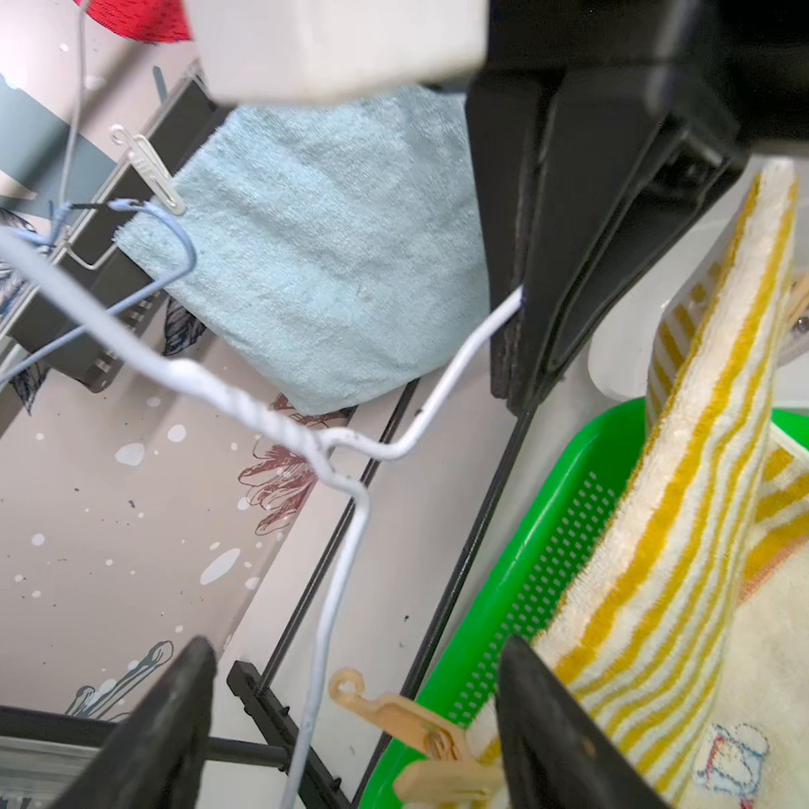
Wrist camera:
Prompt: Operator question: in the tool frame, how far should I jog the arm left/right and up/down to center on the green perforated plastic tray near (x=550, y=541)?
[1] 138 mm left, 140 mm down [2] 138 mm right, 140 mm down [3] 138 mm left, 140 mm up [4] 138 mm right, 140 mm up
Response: [2]

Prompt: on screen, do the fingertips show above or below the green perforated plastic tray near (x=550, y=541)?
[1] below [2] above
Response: [1]

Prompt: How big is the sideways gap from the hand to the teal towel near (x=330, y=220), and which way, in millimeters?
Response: 19 mm left.

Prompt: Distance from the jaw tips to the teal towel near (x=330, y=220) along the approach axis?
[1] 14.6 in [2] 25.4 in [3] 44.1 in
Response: [1]

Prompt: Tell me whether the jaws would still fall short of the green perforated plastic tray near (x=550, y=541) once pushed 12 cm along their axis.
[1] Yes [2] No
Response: [1]

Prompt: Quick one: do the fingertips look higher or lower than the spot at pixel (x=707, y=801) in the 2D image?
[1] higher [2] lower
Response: [1]

